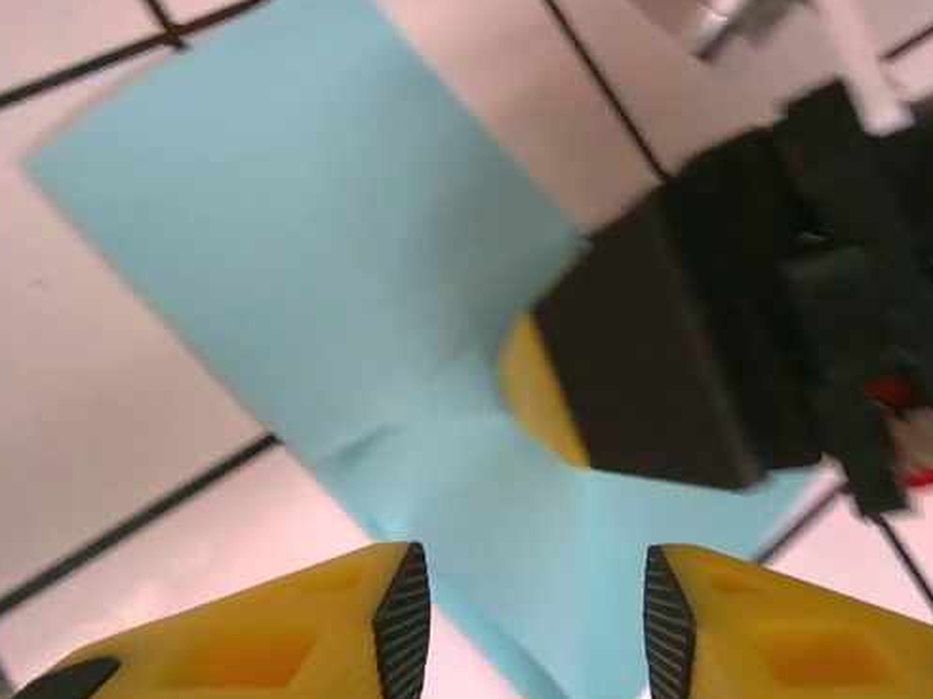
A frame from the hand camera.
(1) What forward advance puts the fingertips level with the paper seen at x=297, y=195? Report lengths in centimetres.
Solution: approximately 11.3 cm
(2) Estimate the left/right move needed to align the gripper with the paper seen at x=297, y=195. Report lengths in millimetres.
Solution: left by 60 mm
